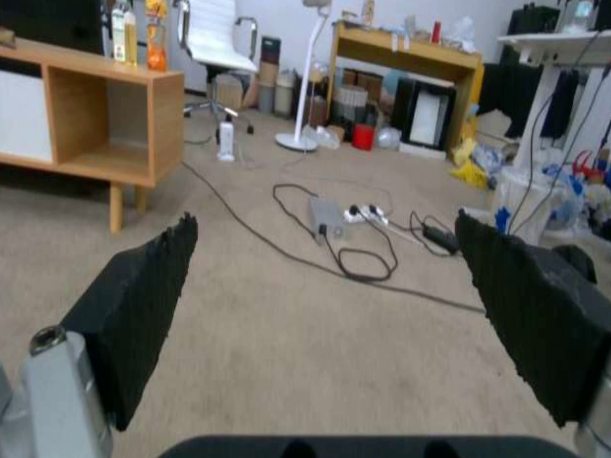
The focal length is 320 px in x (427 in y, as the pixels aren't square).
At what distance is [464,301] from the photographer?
1084mm

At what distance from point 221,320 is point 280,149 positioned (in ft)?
5.22

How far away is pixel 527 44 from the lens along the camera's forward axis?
1.63 meters

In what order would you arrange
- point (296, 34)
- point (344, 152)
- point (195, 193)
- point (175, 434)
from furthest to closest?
point (296, 34), point (344, 152), point (195, 193), point (175, 434)

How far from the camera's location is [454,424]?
0.68m

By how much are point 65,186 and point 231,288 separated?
0.84 meters

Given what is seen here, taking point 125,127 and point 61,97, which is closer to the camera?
point 61,97

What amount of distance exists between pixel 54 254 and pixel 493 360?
1241 millimetres

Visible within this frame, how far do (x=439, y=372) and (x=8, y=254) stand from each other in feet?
3.82

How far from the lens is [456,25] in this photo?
10.084ft

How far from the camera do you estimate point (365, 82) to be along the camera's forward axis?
3.55 m

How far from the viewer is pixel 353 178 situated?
202.5 centimetres

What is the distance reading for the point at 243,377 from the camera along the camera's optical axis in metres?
0.68

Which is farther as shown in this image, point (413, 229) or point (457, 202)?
point (457, 202)

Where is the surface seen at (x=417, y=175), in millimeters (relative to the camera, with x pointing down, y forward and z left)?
(-311, 2436, -855)

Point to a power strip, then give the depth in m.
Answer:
(358, 216), 1.445 m

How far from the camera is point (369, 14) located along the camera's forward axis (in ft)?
9.93

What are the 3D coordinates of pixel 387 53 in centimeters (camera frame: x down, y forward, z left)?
(-132.7, 321.2, -82.7)
